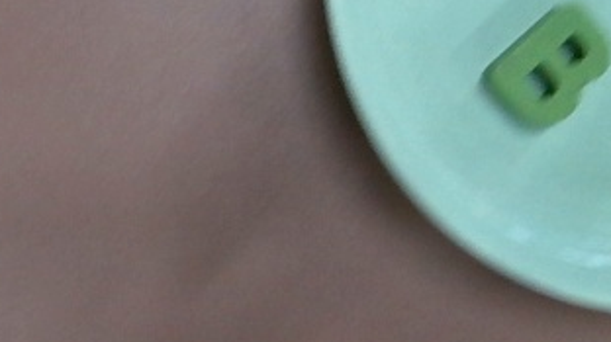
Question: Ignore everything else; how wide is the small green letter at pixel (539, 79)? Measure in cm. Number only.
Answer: 3.2

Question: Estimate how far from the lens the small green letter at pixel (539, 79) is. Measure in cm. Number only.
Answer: 21.5

